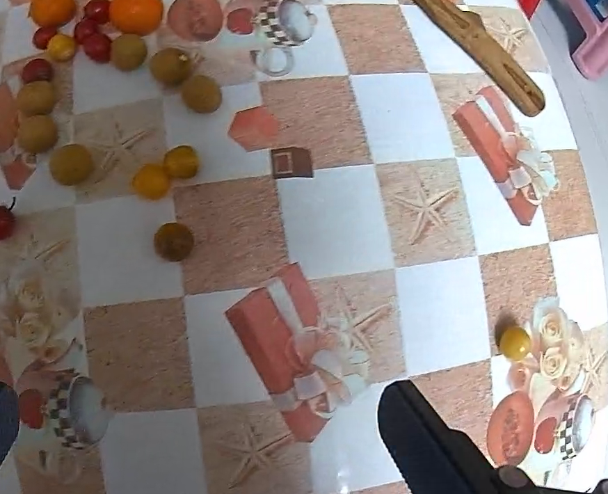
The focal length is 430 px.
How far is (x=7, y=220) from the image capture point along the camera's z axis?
0.219 m

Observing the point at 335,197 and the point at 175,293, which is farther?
the point at 335,197

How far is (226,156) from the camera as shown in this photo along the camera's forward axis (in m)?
0.259

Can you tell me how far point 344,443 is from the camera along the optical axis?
23.8 centimetres

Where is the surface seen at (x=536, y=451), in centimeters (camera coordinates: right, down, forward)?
(17.7, 13.9, 25.1)

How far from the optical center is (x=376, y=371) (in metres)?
0.248

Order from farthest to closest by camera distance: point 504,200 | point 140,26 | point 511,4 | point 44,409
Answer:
point 511,4, point 504,200, point 140,26, point 44,409

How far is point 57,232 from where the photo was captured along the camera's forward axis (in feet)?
0.774

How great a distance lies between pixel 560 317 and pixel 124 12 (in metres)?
0.367

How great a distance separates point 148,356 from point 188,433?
0.052m

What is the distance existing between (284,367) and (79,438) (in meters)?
0.134

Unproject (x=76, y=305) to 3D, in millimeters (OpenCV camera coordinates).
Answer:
(-135, 36, 230)

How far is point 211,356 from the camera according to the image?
237 mm

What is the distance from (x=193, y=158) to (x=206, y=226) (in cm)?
4.1

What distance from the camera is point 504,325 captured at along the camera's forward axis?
0.262m

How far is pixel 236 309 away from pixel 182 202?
0.237ft

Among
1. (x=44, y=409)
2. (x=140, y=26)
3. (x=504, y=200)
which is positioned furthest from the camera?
(x=504, y=200)

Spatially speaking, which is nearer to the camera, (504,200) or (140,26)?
(140,26)

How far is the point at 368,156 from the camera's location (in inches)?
10.64

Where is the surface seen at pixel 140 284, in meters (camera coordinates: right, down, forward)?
(-0.096, 0.022, 0.238)

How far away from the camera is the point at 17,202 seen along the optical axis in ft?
0.772

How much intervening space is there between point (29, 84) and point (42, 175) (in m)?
0.066

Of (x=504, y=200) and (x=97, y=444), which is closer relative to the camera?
(x=97, y=444)
